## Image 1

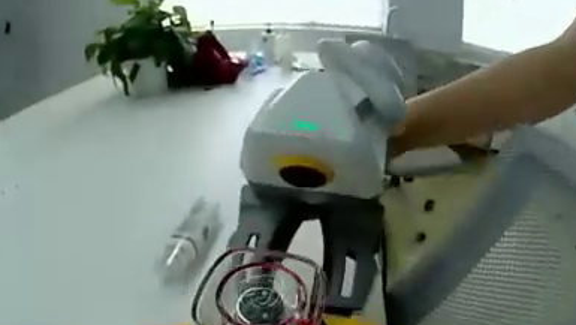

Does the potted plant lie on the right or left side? Left
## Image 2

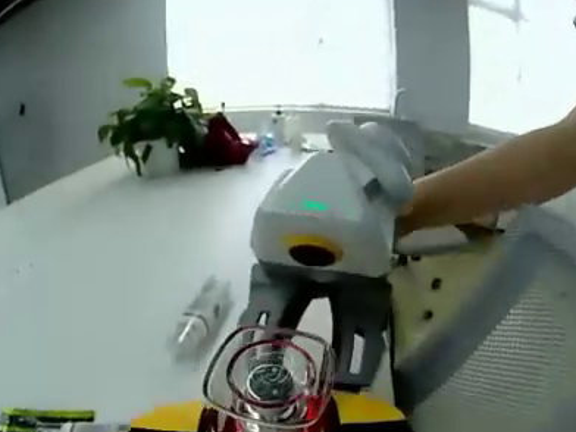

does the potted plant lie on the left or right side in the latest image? Left
